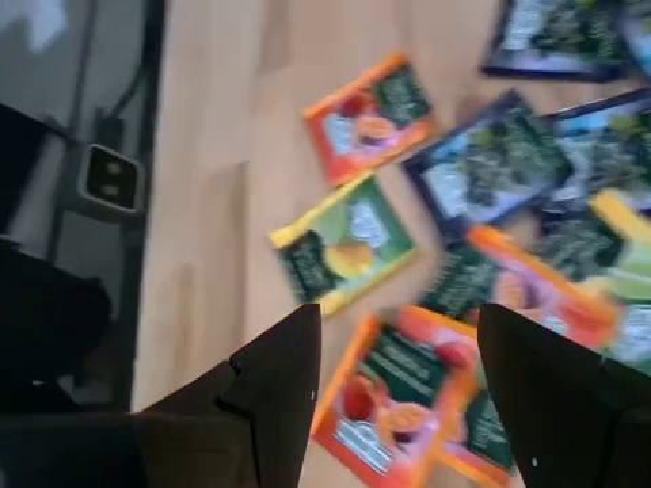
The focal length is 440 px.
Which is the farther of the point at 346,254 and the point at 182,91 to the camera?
the point at 182,91

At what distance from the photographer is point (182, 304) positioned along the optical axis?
0.312m

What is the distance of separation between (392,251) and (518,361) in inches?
6.44

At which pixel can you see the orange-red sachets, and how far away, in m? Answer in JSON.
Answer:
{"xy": [392, 395], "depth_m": 0.213}

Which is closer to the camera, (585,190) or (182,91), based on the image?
(585,190)

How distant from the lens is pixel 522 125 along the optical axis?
222 mm

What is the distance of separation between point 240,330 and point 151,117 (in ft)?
0.713

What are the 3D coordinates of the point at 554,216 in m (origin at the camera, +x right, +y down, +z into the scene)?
(0.111, -0.013, 0.203)

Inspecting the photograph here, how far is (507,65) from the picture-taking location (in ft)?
0.784

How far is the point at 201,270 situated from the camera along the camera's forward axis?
31.2 centimetres

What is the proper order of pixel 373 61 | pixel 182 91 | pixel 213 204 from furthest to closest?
pixel 182 91, pixel 213 204, pixel 373 61

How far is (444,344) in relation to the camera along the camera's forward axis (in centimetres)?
20.8

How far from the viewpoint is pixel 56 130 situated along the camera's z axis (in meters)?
2.045

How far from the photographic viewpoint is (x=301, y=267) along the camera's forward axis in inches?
10.58

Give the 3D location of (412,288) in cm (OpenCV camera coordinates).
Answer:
(4.8, 2.4, 23.2)

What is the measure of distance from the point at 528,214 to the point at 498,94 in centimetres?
7.6

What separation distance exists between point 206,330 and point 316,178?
123 millimetres

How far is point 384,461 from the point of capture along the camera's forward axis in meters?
0.210
